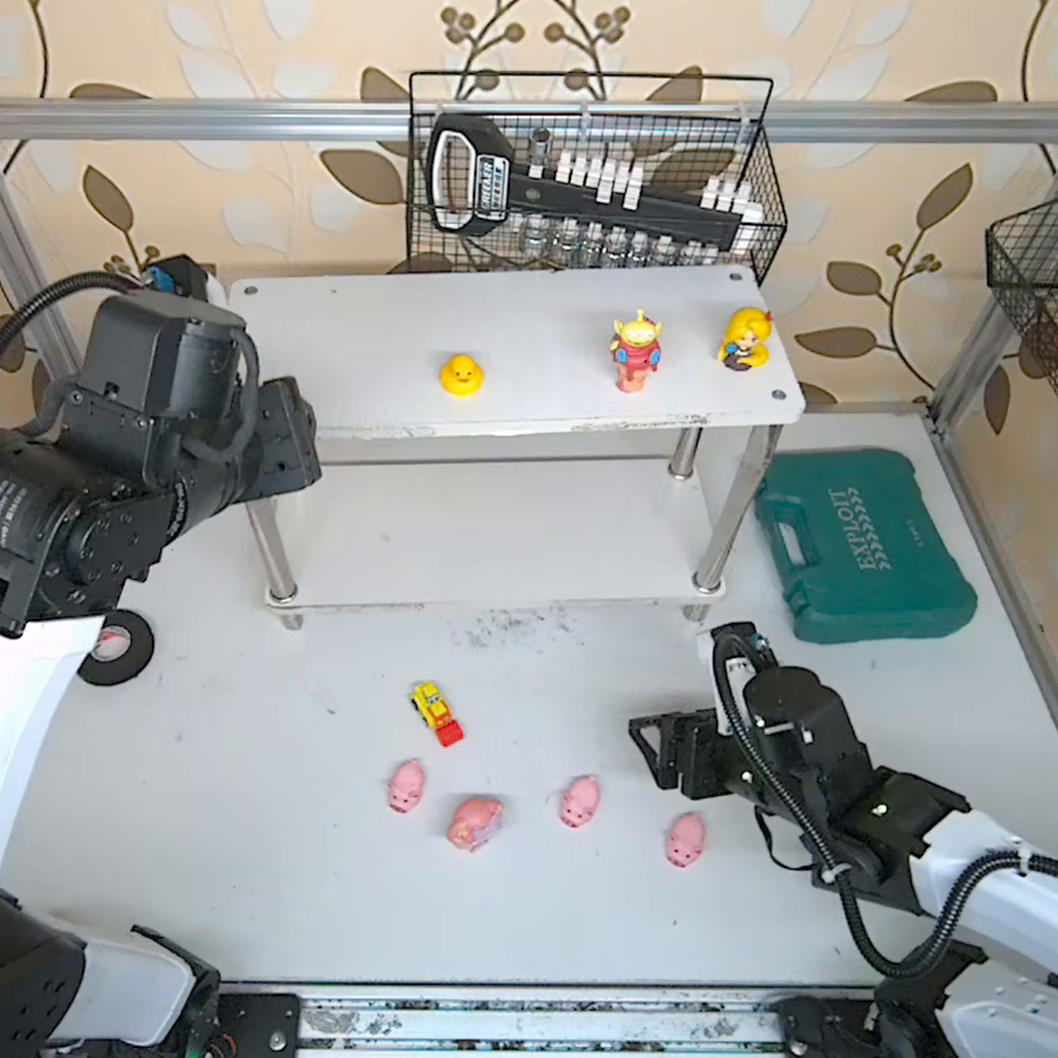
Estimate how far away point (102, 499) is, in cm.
36.9
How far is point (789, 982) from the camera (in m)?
0.782
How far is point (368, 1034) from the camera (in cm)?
76.1
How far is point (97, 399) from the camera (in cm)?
40.7
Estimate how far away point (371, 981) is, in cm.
78.8
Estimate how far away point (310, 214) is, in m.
1.026
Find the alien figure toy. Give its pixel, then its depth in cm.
(636, 354), 71.7 cm
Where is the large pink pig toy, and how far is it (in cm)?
(470, 823), 82.4 cm
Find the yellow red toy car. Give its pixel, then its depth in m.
(432, 701), 0.930 m
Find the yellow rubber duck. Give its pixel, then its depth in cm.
(460, 376), 73.9 cm
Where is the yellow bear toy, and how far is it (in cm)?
(741, 345), 76.0 cm
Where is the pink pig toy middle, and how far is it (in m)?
(579, 804), 0.862 m
